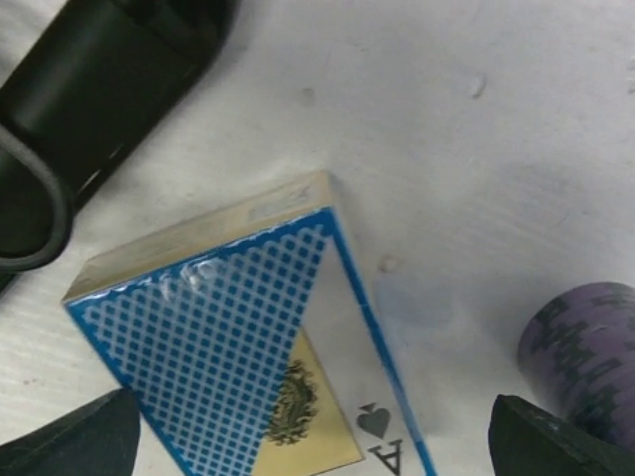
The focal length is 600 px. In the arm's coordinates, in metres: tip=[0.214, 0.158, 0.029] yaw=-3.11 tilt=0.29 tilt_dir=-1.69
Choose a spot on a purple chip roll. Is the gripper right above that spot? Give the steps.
Purple chip roll: pixel (612, 368)
Spot straight below the gripper: (312, 397)
Offset right in the image ~ 0.069 m
Offset up in the image ~ 0.015 m
Image right, in the arm's axes = (cos(yaw), sin(yaw)) = (cos(-3.11), sin(-3.11)) = (-1.000, -0.032)
Image up, in the arm's axes = (-sin(yaw), cos(yaw)) = (0.032, -1.000)
Move = offset right * image right + offset up * image up = 0.069 * (-1.000, -0.032) + 0.015 * (0.032, -1.000) = (-0.069, -0.017) m
Target = tip + move = (0.214, 0.158) + (-0.069, -0.017) = (0.145, 0.141) m
Distance to move = sqrt((-0.069)**2 + (-0.017)**2) = 0.071 m
Lined up (within 0.02 m)? 0.071 >= 0.02, so no
